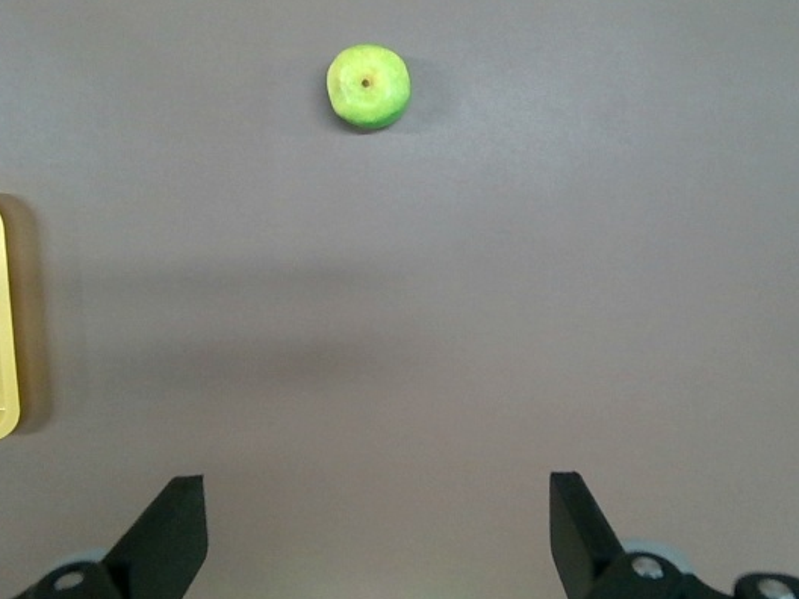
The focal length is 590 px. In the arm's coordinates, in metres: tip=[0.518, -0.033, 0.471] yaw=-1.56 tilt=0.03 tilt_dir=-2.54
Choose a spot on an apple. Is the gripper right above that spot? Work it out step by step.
Apple: pixel (366, 86)
Where the gripper would land: (395, 265)
Offset right in the image ≈ -0.023 m
Offset up in the image ≈ 0.176 m
Image right, in the arm's axes = (cos(yaw), sin(yaw)) = (cos(-1.56), sin(-1.56)) = (0.011, -1.000)
Image up, in the arm's axes = (-sin(yaw), cos(yaw)) = (1.000, 0.011)
Move = offset right · image right + offset up · image up = -0.023 · (0.011, -1.000) + 0.176 · (1.000, 0.011) = (0.176, 0.025) m
Goal = tip + move = (0.518, -0.033) + (0.176, 0.025) = (0.694, -0.008) m
Length of the move = √(0.176² + 0.025²) = 0.178 m
Lined up (within 0.02 m)? 0.178 ≥ 0.02, so no
